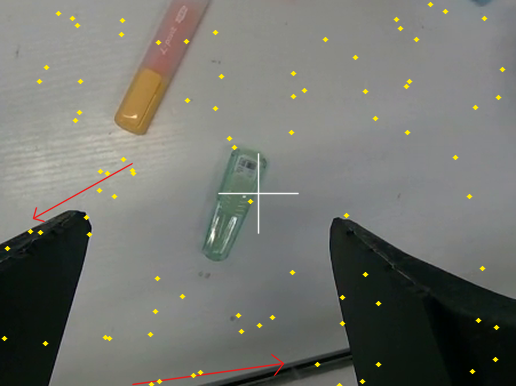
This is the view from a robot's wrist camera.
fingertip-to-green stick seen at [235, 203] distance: 18.0 centimetres.
